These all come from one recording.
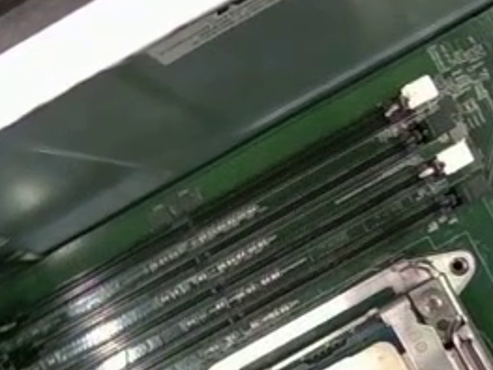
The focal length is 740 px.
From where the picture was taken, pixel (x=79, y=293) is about 9 in away.
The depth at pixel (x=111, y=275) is 9 in.
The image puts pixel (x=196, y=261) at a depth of 9 in.
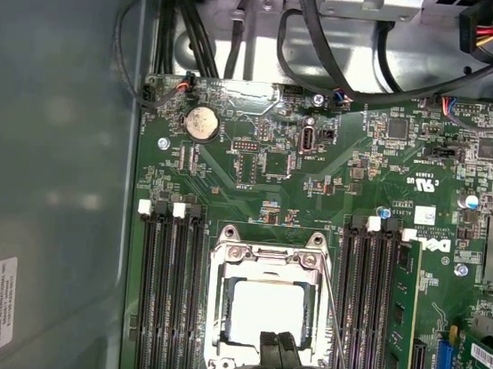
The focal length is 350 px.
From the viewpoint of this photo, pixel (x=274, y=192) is 9 in away.
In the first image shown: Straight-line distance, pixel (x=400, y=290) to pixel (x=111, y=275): 3 in.
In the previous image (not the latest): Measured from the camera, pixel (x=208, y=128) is 7 in away.
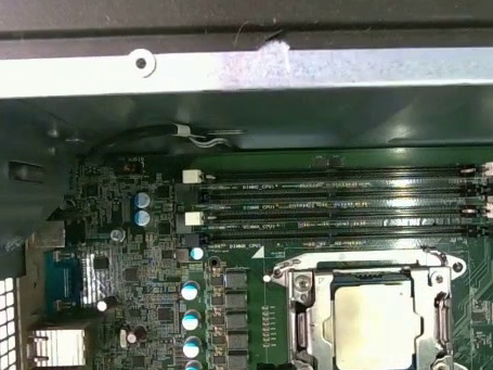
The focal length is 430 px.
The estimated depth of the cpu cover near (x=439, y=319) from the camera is 8 in.
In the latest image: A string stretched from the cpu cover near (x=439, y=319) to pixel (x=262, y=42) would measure 8 in.
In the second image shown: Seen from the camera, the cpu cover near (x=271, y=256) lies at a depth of 8 in.
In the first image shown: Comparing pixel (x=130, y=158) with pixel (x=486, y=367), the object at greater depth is pixel (x=486, y=367).
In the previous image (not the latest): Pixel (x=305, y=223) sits 9 in from the camera.
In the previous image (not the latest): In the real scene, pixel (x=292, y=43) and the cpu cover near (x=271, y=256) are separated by 6 in, point to point.
